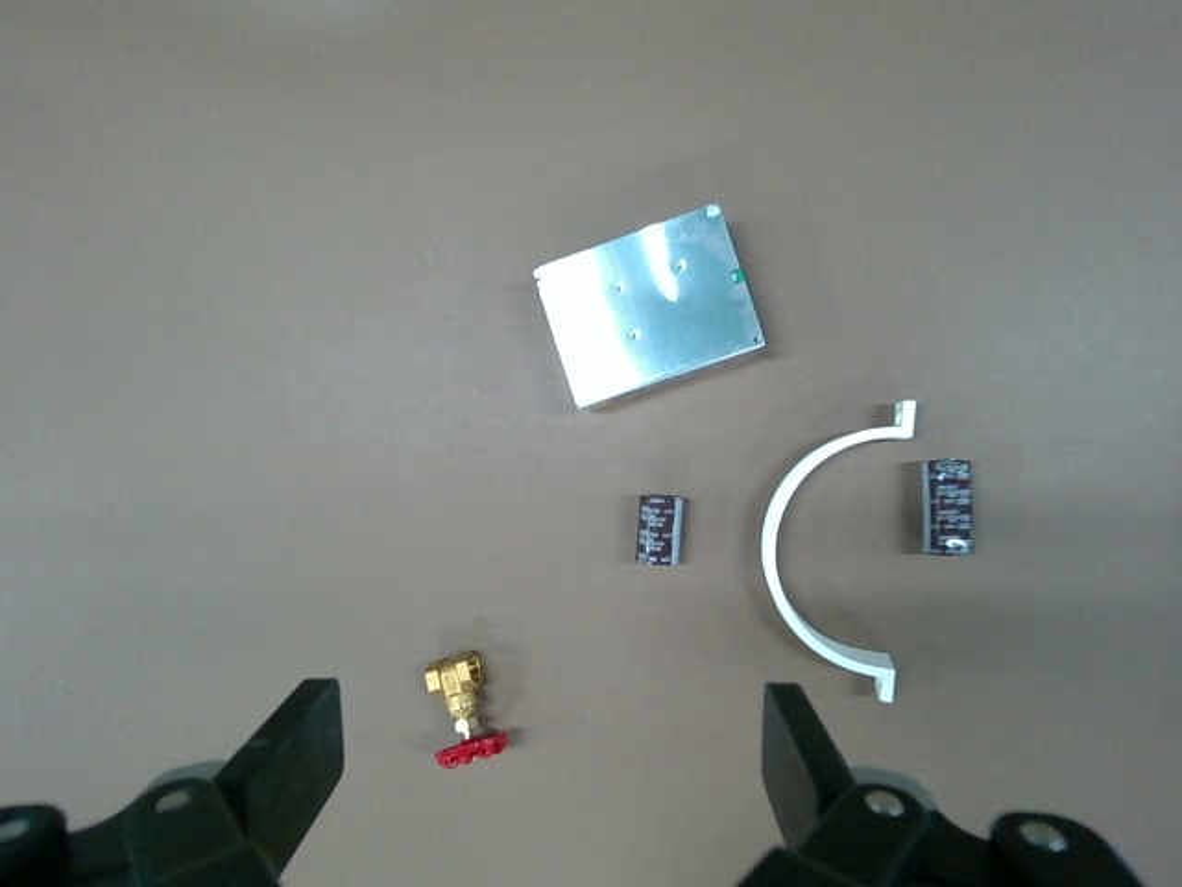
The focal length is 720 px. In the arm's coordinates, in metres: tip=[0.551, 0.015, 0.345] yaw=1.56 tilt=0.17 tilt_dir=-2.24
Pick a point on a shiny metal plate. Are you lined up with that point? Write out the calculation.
Shiny metal plate: at (651, 305)
Spot straight below the gripper: (648, 549)
Error right in the picture: about 0.006 m
Error up in the picture: about 0.162 m
Picture right, in the arm's axes = (cos(yaw), sin(yaw)) = (cos(1.56), sin(1.56)) = (0.011, 1.000)
Picture up, in the arm's axes = (-sin(yaw), cos(yaw)) = (-1.000, 0.011)
Move = error right * picture right + error up * picture up = 0.006 * (0.011, 1.000) + 0.162 * (-1.000, 0.011) = (-0.162, 0.008) m
Target = tip + move = (0.551, 0.015) + (-0.162, 0.008) = (0.389, 0.023) m
Length of the move = sqrt((-0.162)^2 + 0.008^2) = 0.162 m
Lined up (within 0.02 m)? 0.162 >= 0.02, so no
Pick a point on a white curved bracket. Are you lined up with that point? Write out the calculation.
White curved bracket: at (872, 664)
Spot straight below the gripper: (648, 549)
Error right in the picture: about 0.147 m
Error up in the picture: about -0.078 m
Picture right, in the arm's axes = (cos(yaw), sin(yaw)) = (cos(1.56), sin(1.56)) = (0.011, 1.000)
Picture up, in the arm's axes = (-sin(yaw), cos(yaw)) = (-1.000, 0.011)
Move = error right * picture right + error up * picture up = 0.147 * (0.011, 1.000) + (-0.078) * (-1.000, 0.011) = (0.080, 0.146) m
Target = tip + move = (0.551, 0.015) + (0.080, 0.146) = (0.631, 0.161) m
Length of the move = sqrt(0.080^2 + 0.146^2) = 0.166 m
Lined up (within 0.02 m)? 0.166 >= 0.02, so no
